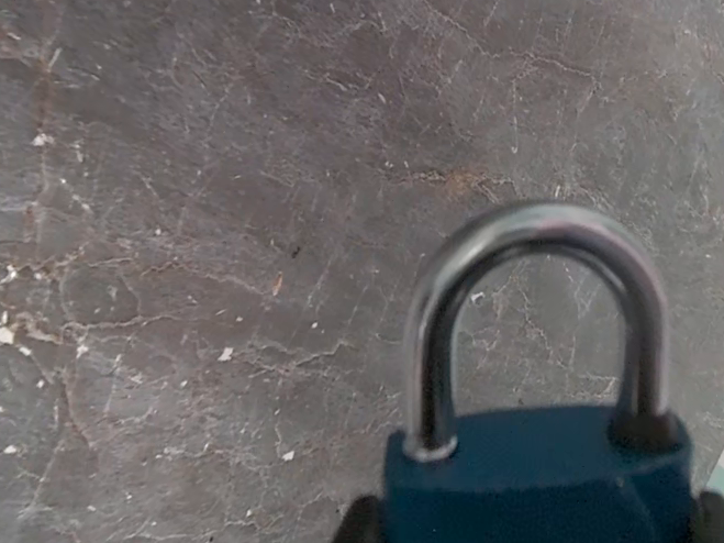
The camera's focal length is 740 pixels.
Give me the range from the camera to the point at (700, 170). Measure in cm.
Approximately 41.6 cm.
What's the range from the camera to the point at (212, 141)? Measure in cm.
Approximately 22.8 cm.
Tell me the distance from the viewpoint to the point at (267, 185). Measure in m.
Approximately 0.245 m.
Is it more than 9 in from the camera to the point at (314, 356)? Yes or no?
Yes.
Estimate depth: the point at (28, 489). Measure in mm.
Approximately 241 mm.
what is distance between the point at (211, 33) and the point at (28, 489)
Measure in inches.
Approximately 5.0 in.
